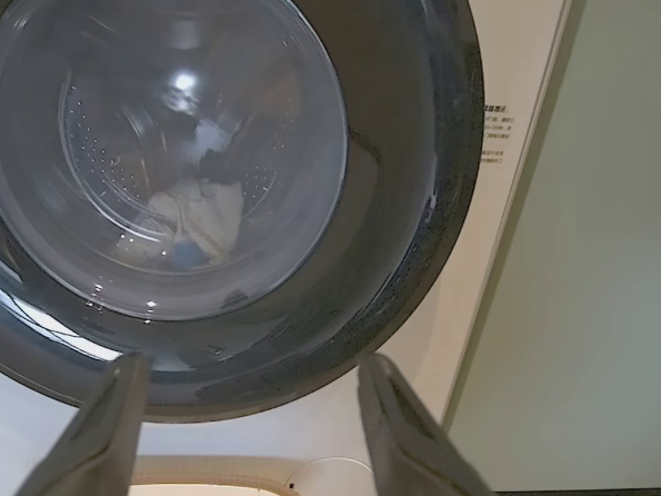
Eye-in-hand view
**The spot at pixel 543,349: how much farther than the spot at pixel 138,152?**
About 12.7 cm

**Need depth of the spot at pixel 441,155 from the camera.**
About 42.2 cm

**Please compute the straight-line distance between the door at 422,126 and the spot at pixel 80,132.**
About 27.3 cm

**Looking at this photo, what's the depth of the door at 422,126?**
About 41.5 cm

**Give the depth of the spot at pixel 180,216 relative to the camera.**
About 47.5 cm

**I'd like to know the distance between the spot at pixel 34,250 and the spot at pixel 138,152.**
About 12.9 cm

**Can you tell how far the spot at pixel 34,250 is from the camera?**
About 45.5 cm

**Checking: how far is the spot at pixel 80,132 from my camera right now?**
About 43.6 cm

